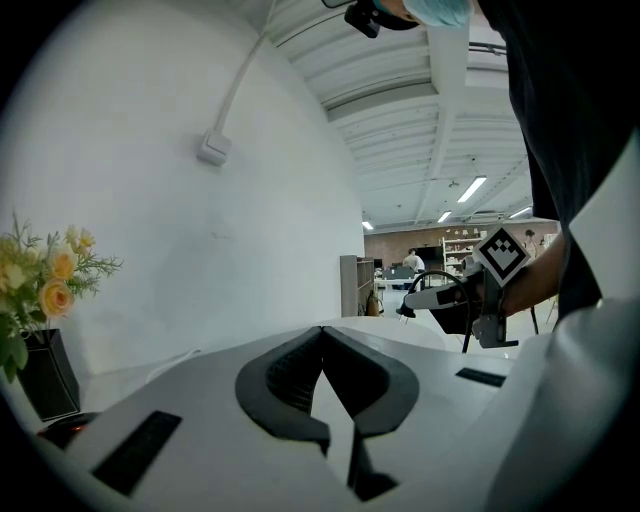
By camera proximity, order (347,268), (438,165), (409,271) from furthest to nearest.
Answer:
1. (409,271)
2. (438,165)
3. (347,268)

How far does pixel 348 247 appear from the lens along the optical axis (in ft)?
5.059

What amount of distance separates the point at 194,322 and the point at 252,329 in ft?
0.698

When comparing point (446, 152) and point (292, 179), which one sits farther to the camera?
point (446, 152)

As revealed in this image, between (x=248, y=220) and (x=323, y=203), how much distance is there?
0.686 metres

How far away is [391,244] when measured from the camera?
6.035m

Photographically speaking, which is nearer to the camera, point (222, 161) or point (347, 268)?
point (222, 161)

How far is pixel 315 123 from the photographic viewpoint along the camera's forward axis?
1.084 meters

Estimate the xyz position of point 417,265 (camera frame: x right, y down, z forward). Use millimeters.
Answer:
(3184, 357, 4411)

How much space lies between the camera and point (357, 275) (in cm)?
122.7

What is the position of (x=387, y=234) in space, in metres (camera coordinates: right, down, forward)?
(2.918, -0.868, 6.147)

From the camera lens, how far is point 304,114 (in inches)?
36.42

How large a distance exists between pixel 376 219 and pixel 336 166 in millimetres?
4687

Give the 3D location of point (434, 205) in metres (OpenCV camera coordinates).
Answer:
(3.786, -1.625, 4.151)

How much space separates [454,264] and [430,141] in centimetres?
524.7

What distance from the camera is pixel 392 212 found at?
5.066 metres

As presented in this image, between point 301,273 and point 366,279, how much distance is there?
0.961 metres

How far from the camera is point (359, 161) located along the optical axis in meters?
2.470

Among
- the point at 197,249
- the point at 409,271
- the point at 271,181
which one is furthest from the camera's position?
the point at 409,271

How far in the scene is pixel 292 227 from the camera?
74.7 cm

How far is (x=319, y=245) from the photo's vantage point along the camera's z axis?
986mm

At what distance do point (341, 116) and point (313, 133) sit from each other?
67.4 centimetres

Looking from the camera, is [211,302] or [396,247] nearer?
[211,302]
